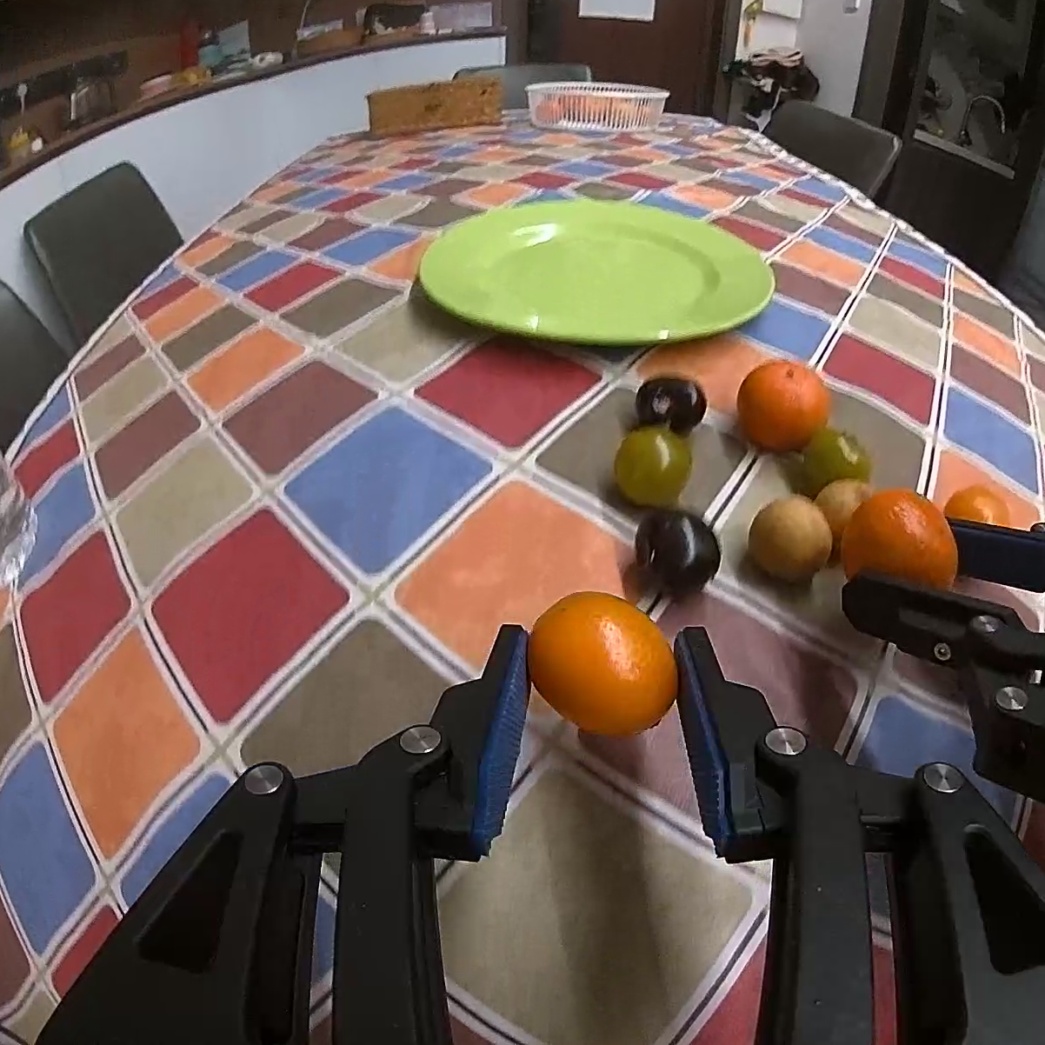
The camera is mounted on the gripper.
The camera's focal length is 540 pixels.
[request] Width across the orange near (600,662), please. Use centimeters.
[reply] Approximately 3.3 cm
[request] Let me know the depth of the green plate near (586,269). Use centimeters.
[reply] Approximately 31.9 cm
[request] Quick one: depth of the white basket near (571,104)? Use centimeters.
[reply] Approximately 72.2 cm
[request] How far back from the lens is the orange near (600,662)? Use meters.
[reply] Approximately 0.102 m
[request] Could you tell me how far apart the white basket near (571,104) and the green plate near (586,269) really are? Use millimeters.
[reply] Approximately 668 mm
